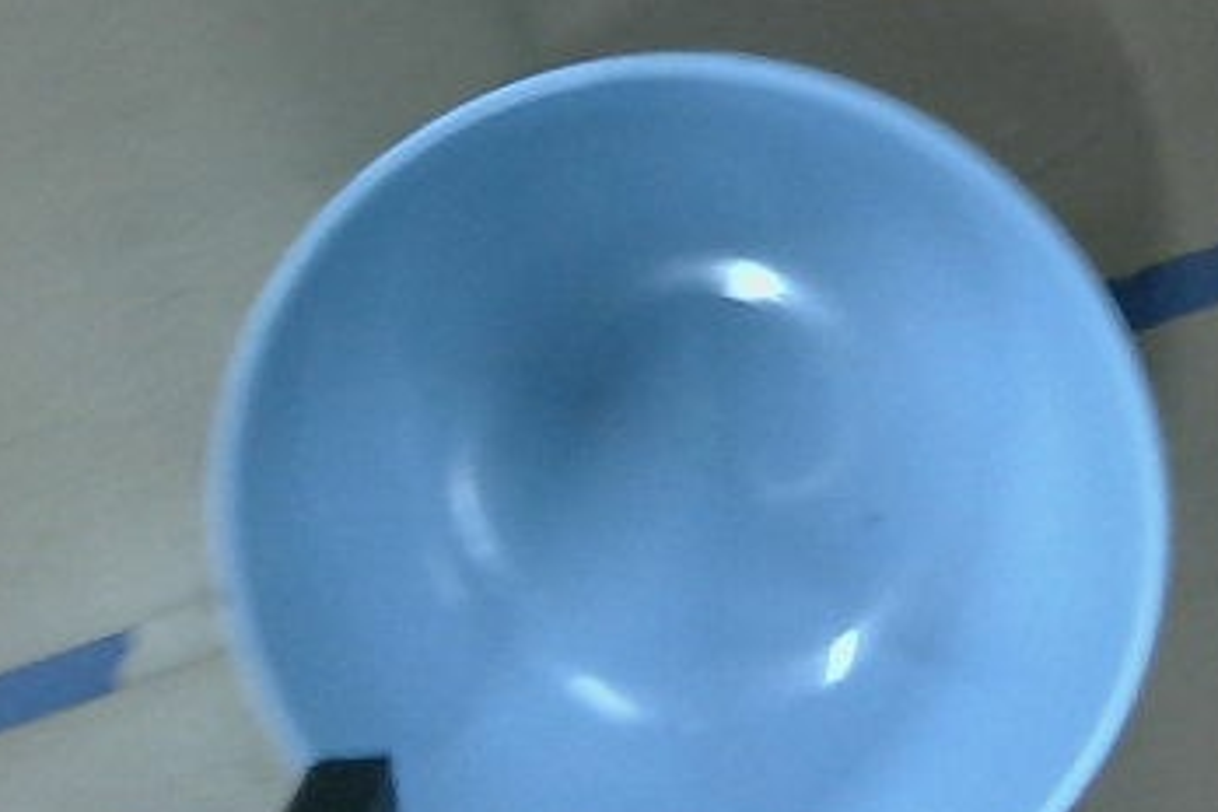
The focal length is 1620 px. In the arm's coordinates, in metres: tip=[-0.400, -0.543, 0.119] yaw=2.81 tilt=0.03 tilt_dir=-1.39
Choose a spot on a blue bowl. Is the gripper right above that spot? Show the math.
Blue bowl: at (684, 491)
Spot straight below the gripper: (859, 476)
Offset right in the image ≈ -0.030 m
Offset up in the image ≈ -0.003 m
Image right, in the arm's axes = (cos(yaw), sin(yaw)) = (cos(2.81), sin(2.81)) = (-0.946, 0.326)
Image up, in the arm's axes = (-sin(yaw), cos(yaw)) = (-0.326, -0.946)
Move = offset right × image right + offset up × image up = -0.030 × (-0.946, 0.326) + (-0.003) × (-0.326, -0.946) = (0.029, -0.007) m
Target = tip + move = (-0.400, -0.543) + (0.029, -0.007) = (-0.371, -0.550) m
Distance to move = √(0.029² + (-0.007)²) = 0.030 m
Lined up (within 0.02 m)? 0.030 ≥ 0.02, so no
